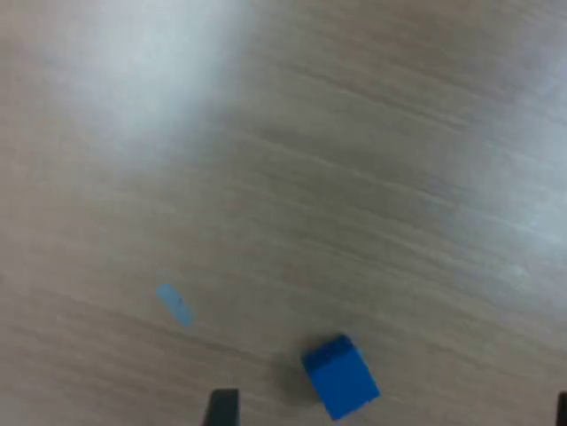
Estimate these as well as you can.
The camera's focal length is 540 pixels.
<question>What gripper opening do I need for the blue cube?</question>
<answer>About 1.0 in, judging by the image.</answer>
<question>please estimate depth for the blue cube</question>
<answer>Somewhere near 9.7 in.</answer>
